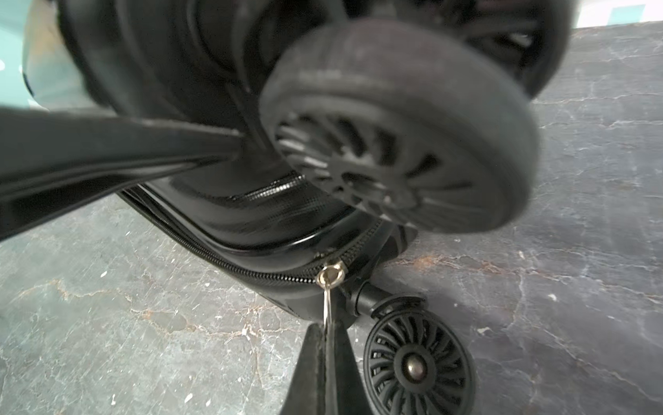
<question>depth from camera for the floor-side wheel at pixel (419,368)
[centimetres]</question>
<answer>15.7 centimetres</answer>
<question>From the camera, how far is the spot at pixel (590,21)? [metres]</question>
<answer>0.348 metres</answer>
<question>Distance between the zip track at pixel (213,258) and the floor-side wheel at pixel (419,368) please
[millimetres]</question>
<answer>129 millimetres</answer>
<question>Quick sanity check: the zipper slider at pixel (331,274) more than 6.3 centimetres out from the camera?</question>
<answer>Yes</answer>
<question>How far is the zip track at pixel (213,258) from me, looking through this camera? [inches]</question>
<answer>5.5 inches</answer>
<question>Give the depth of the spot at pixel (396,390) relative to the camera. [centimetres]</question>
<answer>15.4 centimetres</answer>
